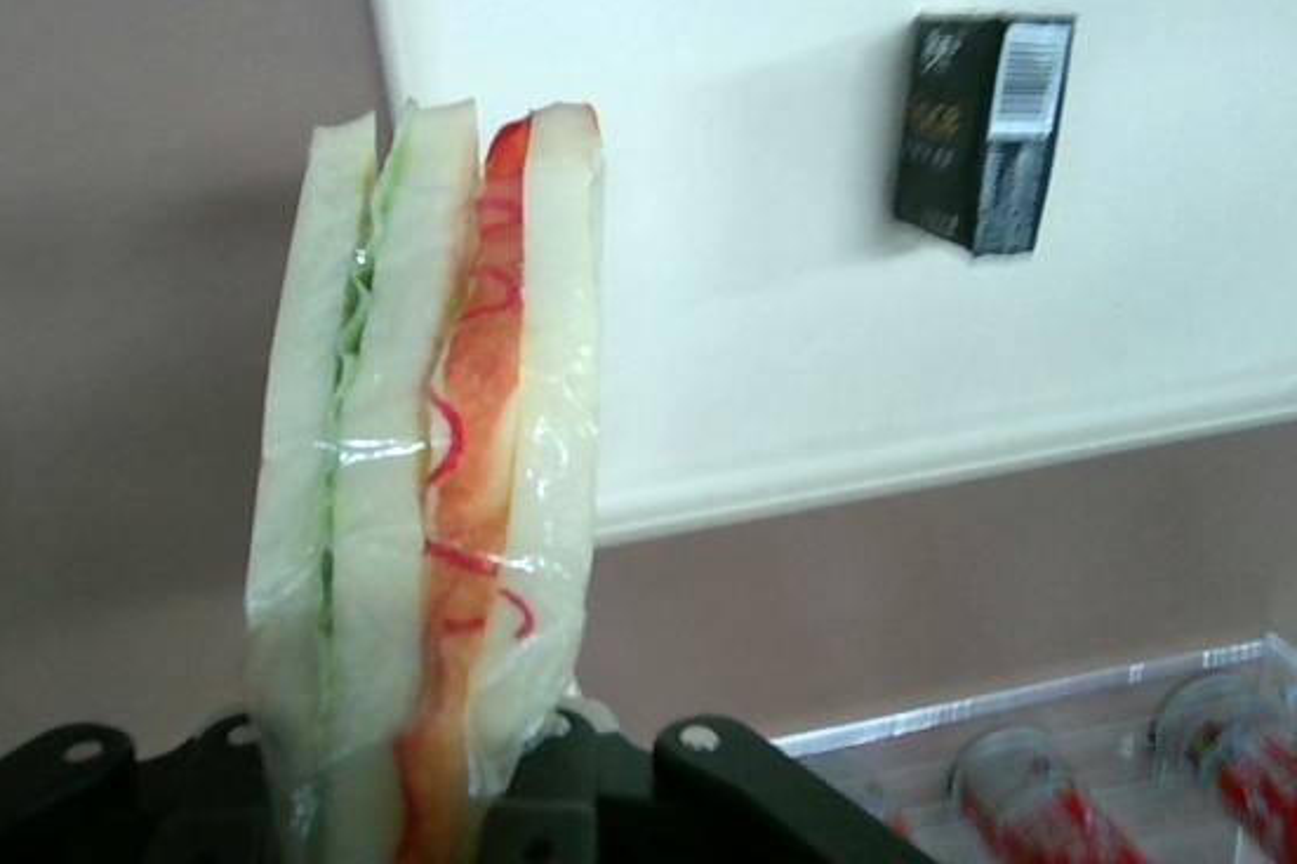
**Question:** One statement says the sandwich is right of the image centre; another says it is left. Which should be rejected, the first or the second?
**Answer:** the first

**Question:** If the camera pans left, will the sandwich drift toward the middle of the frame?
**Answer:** yes

